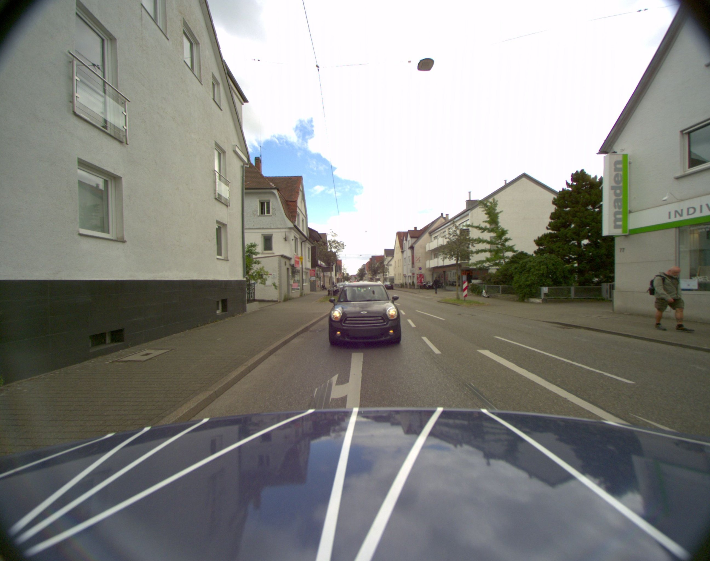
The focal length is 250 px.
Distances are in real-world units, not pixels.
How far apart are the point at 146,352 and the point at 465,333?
8.39 m

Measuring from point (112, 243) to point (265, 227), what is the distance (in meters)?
15.8

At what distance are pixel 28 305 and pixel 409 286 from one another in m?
46.0

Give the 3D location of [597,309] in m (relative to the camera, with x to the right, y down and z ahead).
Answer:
(11.61, 1.24, 11.98)

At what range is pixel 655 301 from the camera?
6822mm

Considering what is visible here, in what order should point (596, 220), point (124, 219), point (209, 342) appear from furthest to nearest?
1. point (596, 220)
2. point (209, 342)
3. point (124, 219)

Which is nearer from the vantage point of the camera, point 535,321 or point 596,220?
point 535,321

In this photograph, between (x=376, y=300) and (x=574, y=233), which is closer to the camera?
(x=376, y=300)

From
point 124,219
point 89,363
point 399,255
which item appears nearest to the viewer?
point 89,363

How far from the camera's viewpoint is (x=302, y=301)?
65.5 ft

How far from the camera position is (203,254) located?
8.38 m

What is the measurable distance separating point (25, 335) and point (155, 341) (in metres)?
2.58

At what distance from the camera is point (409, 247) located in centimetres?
4427

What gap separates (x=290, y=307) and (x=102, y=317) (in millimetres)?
10911

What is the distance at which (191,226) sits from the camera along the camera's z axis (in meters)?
7.78

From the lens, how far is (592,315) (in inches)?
413

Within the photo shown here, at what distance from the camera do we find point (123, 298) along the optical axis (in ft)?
17.7

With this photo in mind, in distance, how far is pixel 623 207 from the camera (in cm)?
948

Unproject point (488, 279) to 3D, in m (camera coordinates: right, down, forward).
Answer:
(11.34, -0.30, 21.46)

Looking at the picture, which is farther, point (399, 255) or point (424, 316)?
point (399, 255)

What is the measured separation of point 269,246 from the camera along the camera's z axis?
20.9 metres

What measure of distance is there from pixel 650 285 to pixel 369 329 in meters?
8.13

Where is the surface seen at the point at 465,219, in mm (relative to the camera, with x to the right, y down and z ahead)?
(12854, -7545, 29362)
